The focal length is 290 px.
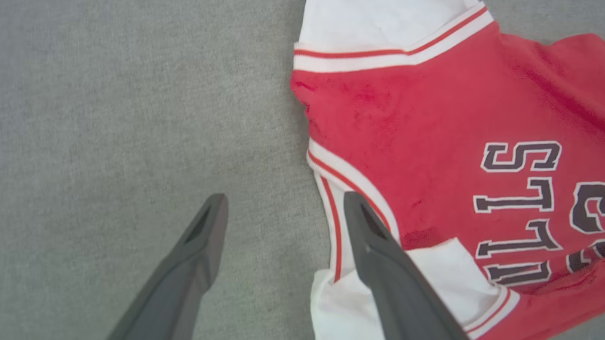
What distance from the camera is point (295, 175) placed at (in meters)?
0.235

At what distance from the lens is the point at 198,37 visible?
24.3 centimetres

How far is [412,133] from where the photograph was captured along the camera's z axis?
218mm

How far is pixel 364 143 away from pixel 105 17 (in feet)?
0.820

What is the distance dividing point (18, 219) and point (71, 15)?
0.178 meters

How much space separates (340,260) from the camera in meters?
0.202

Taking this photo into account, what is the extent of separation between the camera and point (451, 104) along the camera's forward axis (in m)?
0.227

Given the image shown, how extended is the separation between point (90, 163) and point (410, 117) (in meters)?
0.249

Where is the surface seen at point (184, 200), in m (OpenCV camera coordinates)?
(-0.090, 0.023, 0.222)

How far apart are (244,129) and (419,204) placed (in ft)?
0.481

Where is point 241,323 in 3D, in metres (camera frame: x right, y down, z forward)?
(-0.043, 0.108, 0.210)

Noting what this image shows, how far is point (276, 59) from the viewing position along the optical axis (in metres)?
0.242

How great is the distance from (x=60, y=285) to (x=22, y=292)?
1.14 inches

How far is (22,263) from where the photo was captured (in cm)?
20.3

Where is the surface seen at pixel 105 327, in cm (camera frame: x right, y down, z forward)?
(-13.8, 11.1, 20.0)

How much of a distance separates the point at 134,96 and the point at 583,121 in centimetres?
37.6

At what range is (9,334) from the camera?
0.194m

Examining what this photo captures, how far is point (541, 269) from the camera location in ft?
0.731
